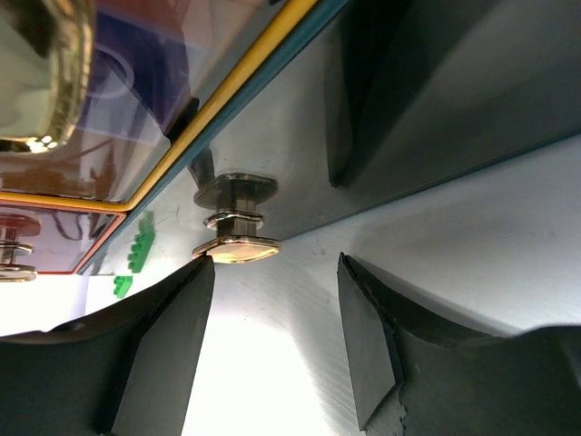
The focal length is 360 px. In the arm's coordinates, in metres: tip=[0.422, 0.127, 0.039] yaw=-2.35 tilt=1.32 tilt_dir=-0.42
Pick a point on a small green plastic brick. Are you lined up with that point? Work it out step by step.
Small green plastic brick: at (123, 282)
Where the gripper would land if lowered straight down: (275, 262)
Gap right in the picture ≈ -0.384 m
Gap up in the picture ≈ 0.017 m, ignoring height (the point only appears below the landing spot because of the viewpoint)
Picture right, in the arm's axes = (cos(yaw), sin(yaw)) = (cos(-2.35), sin(-2.35)) = (-0.703, -0.711)
Picture up, in the arm's axes = (-sin(yaw), cos(yaw)) = (0.711, -0.703)
Move = gap right × picture right + gap up × picture up = -0.384 × (-0.703, -0.711) + 0.017 × (0.711, -0.703) = (0.282, 0.261) m
New position = tip + move = (0.422, 0.127) + (0.282, 0.261) = (0.704, 0.388) m
Distance to move = √(0.282² + 0.261²) = 0.384 m
Lined up (within 0.02 m)? 0.384 ≥ 0.02, so no
